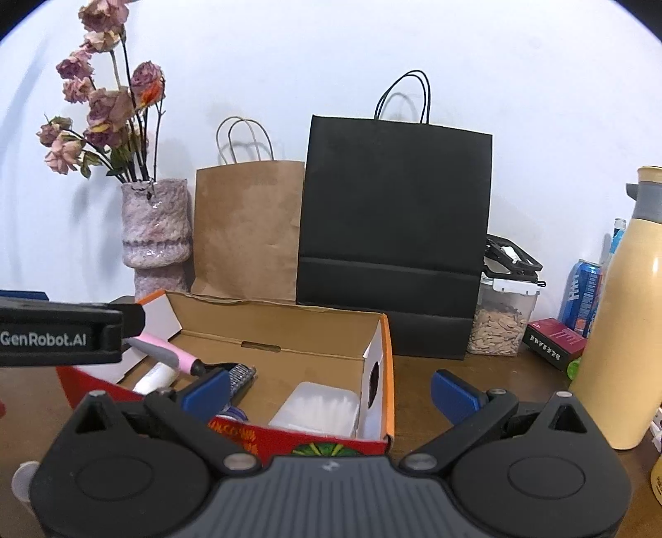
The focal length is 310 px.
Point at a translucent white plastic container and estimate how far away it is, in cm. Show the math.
Pixel: (313, 408)
Endpoints: (283, 403), (357, 415)
Size in pixels = √((357 − 283)² + (415 − 403)²) = 75 px
Physical size ≈ 6.5 cm
Depth = focal length × physical size ÷ size in pixels = 310 × 6.5 ÷ 75 = 26.9 cm
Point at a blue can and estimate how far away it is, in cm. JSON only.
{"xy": [578, 309], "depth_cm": 43.8}
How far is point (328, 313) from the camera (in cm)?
39.2
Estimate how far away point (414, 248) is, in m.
0.389
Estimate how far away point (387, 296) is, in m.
0.412
